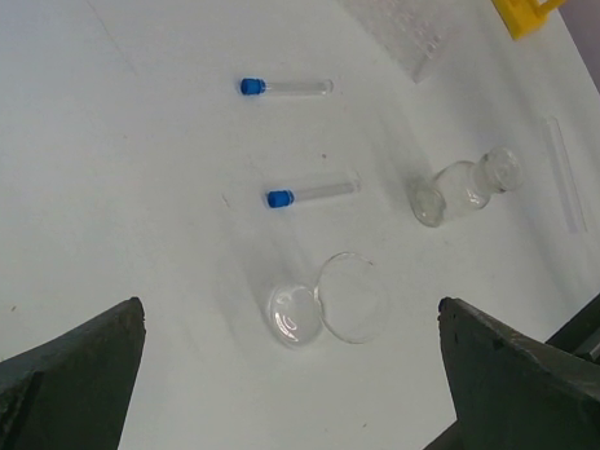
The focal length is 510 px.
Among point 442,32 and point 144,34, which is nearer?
point 144,34

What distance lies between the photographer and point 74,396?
0.101 meters

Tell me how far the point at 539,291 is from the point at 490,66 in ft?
0.883

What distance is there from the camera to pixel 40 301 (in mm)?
285

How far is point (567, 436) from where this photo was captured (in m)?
0.078

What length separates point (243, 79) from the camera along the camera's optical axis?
40.5 cm

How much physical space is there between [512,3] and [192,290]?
563 millimetres

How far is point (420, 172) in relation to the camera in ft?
1.598

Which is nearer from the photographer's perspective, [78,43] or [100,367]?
[100,367]

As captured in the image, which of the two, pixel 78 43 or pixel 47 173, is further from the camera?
pixel 78 43

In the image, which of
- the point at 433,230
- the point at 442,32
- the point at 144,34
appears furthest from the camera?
the point at 442,32

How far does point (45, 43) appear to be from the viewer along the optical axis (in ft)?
1.098

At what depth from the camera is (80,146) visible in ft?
1.068

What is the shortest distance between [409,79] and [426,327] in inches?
9.88

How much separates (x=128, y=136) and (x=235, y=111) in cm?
8.9

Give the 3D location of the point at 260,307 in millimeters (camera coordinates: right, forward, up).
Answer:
(-28, 357, -59)

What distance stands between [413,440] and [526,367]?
0.336 m

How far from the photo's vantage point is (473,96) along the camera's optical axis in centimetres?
56.9

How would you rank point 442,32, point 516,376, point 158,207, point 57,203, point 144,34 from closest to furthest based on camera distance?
point 516,376
point 57,203
point 158,207
point 144,34
point 442,32

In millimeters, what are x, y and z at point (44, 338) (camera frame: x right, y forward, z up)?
(-145, 281, -64)

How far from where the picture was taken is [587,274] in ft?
1.920

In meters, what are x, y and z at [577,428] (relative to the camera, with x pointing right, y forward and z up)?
(0.042, 0.075, -0.031)

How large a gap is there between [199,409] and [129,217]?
13.1 centimetres
